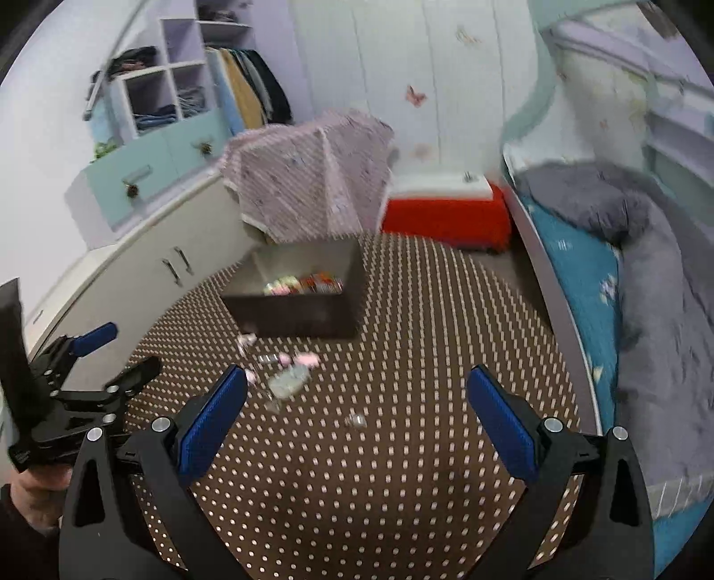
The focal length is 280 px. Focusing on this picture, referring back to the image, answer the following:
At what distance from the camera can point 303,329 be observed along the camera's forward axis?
282mm

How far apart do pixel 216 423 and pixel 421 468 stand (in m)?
0.159

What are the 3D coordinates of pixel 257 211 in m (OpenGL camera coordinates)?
(-0.437, 0.353, -1.139)

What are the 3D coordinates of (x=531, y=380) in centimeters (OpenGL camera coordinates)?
(15.7, -8.0, -20.2)

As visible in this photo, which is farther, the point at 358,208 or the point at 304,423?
the point at 358,208

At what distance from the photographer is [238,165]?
3.252 feet

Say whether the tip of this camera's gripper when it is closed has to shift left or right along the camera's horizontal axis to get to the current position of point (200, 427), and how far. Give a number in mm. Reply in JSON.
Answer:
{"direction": "left", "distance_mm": 49}

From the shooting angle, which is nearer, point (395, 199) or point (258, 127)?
point (258, 127)

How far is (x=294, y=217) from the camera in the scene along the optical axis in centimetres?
110.5

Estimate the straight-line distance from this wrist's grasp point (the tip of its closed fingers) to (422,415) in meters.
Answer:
0.113

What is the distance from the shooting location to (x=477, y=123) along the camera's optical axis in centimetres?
124.5

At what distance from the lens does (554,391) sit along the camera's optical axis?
186mm

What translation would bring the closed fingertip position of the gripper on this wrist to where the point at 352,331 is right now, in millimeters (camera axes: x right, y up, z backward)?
(-4, -3, -145)

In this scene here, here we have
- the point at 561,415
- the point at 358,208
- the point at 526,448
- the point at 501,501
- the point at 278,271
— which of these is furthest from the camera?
the point at 358,208

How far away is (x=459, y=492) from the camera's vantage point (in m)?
0.149

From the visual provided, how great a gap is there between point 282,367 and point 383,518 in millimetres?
175

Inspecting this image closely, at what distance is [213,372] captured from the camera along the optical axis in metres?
0.277

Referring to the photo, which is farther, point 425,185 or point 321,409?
point 425,185

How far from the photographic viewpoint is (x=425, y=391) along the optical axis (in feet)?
0.727

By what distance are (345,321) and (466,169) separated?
5.144ft

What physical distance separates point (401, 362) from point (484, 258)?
4.538 ft

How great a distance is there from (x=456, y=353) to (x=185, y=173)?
45.16 inches

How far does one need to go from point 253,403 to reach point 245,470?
7.1cm

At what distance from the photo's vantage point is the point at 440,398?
214 millimetres

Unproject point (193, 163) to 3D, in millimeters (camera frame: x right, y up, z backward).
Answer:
(-675, 533, -914)

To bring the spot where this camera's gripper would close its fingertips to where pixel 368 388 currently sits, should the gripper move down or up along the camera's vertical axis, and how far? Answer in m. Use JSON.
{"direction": "down", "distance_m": 0.050}

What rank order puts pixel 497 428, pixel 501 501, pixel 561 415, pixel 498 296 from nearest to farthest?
pixel 497 428 → pixel 501 501 → pixel 561 415 → pixel 498 296
